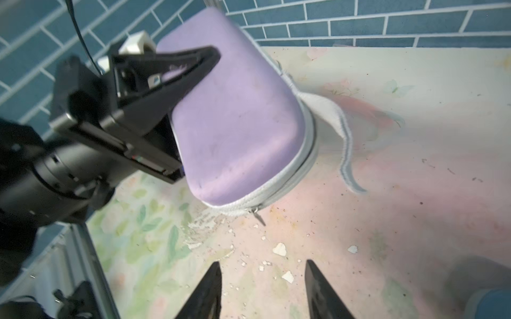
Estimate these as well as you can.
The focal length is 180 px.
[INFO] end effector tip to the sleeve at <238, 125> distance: 7.5cm.
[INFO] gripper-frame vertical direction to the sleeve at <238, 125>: Up.
